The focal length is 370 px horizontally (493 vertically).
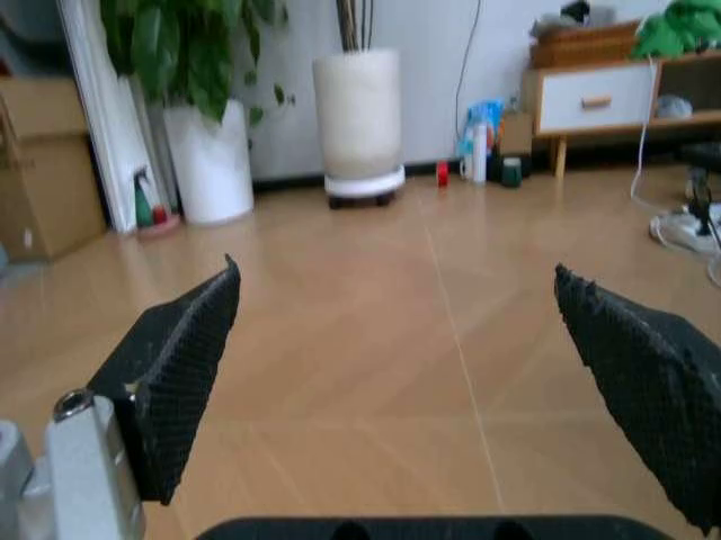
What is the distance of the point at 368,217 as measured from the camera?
63.19 inches

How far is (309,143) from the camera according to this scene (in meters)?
2.16

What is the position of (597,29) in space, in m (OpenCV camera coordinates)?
(1.086, -0.828, 1.626)

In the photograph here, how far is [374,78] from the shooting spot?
5.059ft

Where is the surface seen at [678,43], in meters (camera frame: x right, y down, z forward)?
(1.457, -0.784, 1.632)

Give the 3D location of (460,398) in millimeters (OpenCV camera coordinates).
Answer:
(191, 175, 677)

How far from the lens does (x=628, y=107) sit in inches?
65.38

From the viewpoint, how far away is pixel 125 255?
1547mm

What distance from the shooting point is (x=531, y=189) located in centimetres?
170.6

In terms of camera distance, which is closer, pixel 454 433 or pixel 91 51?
pixel 454 433

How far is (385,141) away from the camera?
1.63 meters

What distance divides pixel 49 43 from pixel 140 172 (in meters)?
0.70

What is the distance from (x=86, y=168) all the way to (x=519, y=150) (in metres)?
2.13

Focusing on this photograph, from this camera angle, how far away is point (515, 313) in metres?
0.88

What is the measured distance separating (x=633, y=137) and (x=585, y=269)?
1.42 metres

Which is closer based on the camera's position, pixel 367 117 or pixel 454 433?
pixel 454 433

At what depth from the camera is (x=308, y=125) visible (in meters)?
2.13

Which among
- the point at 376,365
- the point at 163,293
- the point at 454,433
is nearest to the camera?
the point at 454,433

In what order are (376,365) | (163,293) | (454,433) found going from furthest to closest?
(163,293) → (376,365) → (454,433)

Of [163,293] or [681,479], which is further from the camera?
[163,293]

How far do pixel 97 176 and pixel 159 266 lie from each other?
30.52 inches

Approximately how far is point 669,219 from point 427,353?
0.92 m

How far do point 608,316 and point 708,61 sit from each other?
8.047 feet
